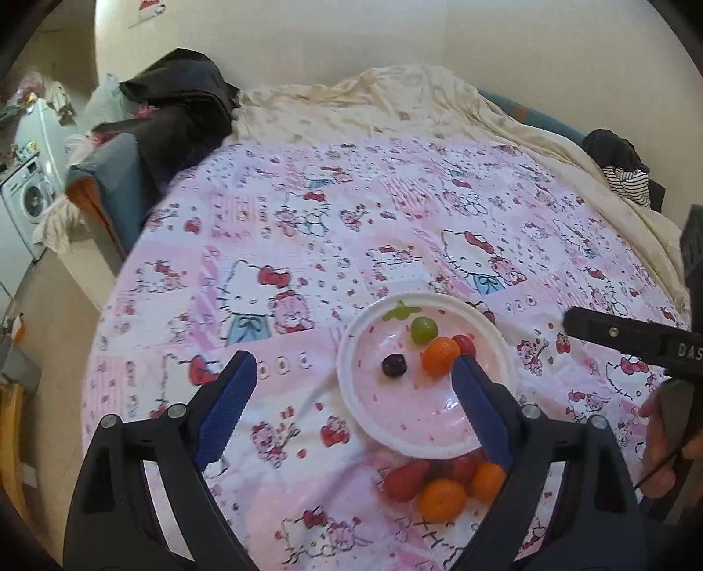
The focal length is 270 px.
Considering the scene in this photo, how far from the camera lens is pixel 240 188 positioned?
0.472 meters

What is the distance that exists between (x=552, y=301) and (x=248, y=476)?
0.431 m

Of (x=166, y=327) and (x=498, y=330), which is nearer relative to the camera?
(x=166, y=327)

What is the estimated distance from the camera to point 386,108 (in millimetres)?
1041

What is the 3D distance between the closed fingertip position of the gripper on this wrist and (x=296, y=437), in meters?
0.151

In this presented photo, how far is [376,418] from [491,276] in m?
0.262

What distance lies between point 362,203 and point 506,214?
29.8cm

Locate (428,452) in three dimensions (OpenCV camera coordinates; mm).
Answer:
(66, 151, 197)

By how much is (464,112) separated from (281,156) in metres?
0.971

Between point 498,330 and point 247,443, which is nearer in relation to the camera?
point 247,443

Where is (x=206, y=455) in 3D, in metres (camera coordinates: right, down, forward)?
(-0.043, 0.050, 0.058)

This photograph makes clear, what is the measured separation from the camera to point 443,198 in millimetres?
493

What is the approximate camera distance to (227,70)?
0.975m

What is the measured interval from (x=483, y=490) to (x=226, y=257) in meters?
0.407

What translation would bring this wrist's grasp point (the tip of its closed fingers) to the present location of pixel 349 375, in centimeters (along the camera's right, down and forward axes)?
(-0.4, 5.6, 12.2)

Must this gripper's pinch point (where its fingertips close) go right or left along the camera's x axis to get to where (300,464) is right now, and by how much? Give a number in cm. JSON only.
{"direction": "left", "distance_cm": 4.7}

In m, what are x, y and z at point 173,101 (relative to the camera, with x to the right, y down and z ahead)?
(-0.653, -0.655, 0.654)

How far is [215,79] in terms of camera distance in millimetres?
785

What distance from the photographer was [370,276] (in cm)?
34.6

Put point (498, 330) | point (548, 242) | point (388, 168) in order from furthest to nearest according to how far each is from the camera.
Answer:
point (388, 168)
point (548, 242)
point (498, 330)

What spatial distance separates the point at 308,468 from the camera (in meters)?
0.192

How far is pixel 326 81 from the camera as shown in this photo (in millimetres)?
1207

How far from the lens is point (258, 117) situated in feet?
2.932

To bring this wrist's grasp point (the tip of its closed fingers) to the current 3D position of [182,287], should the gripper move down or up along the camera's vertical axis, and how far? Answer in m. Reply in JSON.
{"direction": "up", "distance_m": 0.028}

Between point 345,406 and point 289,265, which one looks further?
point 289,265

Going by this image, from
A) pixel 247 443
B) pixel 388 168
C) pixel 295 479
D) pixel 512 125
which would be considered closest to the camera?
pixel 295 479

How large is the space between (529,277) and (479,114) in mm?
1075
